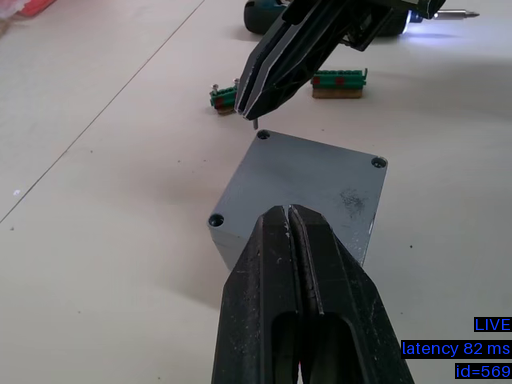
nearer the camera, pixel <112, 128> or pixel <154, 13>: pixel <112, 128>
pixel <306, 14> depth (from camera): 15.0 centimetres
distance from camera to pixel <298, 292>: 6.2 centimetres
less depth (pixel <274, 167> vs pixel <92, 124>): pixel <274, 167>
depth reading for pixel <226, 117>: 28.5 centimetres
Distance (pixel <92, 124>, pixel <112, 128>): 2.4 centimetres
